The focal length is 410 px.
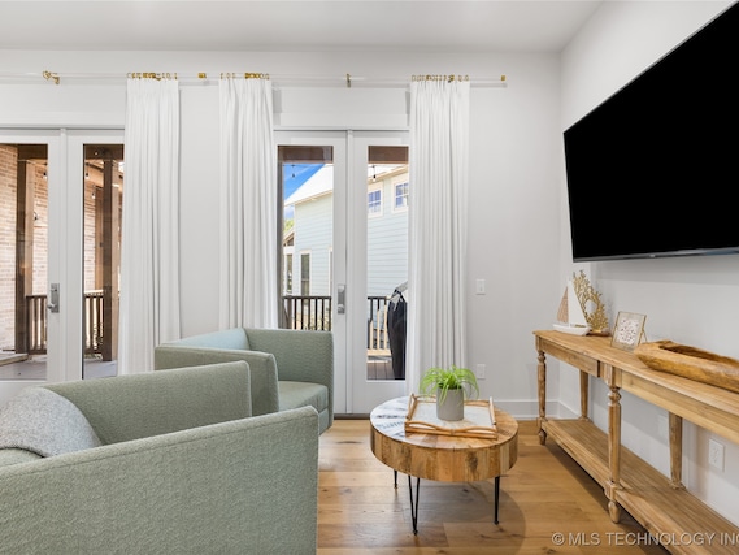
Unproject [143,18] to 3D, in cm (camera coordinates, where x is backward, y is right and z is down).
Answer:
(-300, -163, -186)

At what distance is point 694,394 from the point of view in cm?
143

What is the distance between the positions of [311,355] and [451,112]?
2.16 meters

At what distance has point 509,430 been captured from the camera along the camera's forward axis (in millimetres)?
1881

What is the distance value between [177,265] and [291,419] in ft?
8.62

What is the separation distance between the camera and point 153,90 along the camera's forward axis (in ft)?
10.8

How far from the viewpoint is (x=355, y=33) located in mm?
3142

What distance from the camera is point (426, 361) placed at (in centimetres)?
325

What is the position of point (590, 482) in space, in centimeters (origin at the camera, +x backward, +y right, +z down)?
(-237, 128, 119)

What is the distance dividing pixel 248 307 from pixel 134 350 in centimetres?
96

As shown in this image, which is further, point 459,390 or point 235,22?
point 235,22

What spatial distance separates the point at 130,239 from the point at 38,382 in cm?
145

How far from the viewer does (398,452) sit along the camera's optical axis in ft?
5.77

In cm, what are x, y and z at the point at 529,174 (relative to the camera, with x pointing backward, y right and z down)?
(-340, 132, -85)

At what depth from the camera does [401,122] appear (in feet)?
11.1

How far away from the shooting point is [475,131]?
3395 millimetres

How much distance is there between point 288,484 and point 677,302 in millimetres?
2106

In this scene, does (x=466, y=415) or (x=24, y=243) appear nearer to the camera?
(x=466, y=415)

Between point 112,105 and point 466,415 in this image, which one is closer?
point 466,415

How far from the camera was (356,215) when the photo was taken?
340 centimetres

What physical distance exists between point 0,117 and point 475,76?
152 inches
